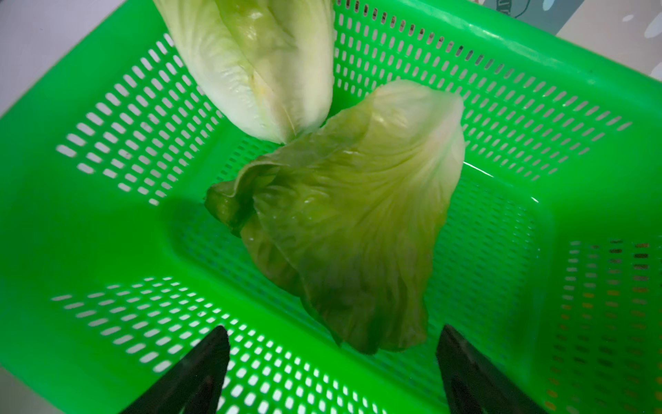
Prompt: Estimate how much forward motion is left before the fingertips come level with the cabbage at (256,48). Roughly is fine. Answer in a sentence.
Response: Ignoring sideways offset, the cabbage at (256,48) is ahead of the fingertips along the gripper's pointing direction by 9cm.

Prompt: Estimate how much forward motion is left before the fingertips come level with the green basket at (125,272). Roughly is fine. Answer in a sentence.
Response: Ignoring sideways offset, the green basket is ahead of the fingertips along the gripper's pointing direction by 5cm.

Prompt: How far left or right should I steer the arm to line up with the green basket? Roughly is fine. Answer in a sentence.
Response: The arm's lateral step to align the jaws with the green basket is 13cm left.

Prompt: how far left or right do the fingers have to go to be in line with the cabbage at (256,48)
Roughly is fine. Answer in a sentence.
Response: To be in line with the cabbage at (256,48), the fingertips should slide 4cm left.

Prompt: What is the up/down distance the TCP must travel in the tool frame to align with the cabbage at (256,48)? Roughly is fine. Answer in a sentence.
Response: The vertical component of the cabbage at (256,48)'s offset from the gripper axis, in the wrist image, is 10cm up.

